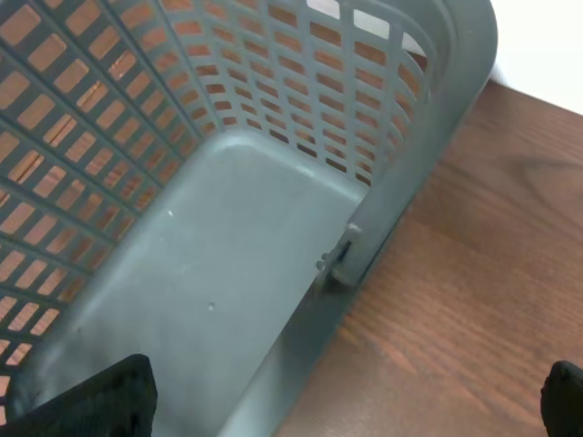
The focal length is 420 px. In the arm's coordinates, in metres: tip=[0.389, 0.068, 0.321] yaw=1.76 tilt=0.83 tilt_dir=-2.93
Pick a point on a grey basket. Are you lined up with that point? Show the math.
Grey basket: at (245, 119)
Going straight down, the gripper lands at: (362, 395)
Gap right in the image ≈ -0.123 m
Gap up in the image ≈ 0.270 m
Image right, in the arm's axes = (cos(yaw), sin(yaw)) = (cos(1.76), sin(1.76)) = (-0.188, 0.982)
Image up, in the arm's axes = (-sin(yaw), cos(yaw)) = (-0.982, -0.188)
Move = gap right × image right + gap up × image up = -0.123 × (-0.188, 0.982) + 0.270 × (-0.982, -0.188) = (-0.242, -0.172) m
New position = tip + move = (0.389, 0.068) + (-0.242, -0.172) = (0.147, -0.104) m
Length of the move = √((-0.242)² + (-0.172)²) = 0.297 m
Lined up (within 0.02 m)? 0.297 ≥ 0.02, so no
